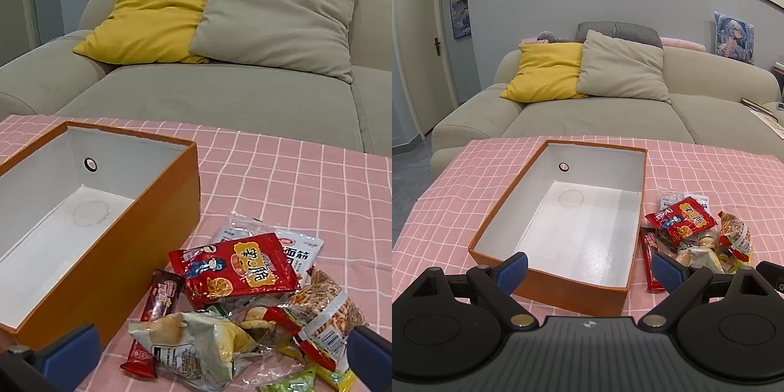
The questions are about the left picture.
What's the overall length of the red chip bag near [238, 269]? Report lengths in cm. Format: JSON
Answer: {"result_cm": 11.4}
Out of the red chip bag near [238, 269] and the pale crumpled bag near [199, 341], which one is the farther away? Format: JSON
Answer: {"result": "red chip bag"}
